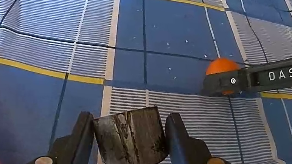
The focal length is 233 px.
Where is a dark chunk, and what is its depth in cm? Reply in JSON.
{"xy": [129, 143], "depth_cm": 10.1}
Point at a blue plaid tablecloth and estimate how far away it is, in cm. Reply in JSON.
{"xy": [168, 29], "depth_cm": 29.1}
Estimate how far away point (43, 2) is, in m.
0.285
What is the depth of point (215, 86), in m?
0.209
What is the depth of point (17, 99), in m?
0.192
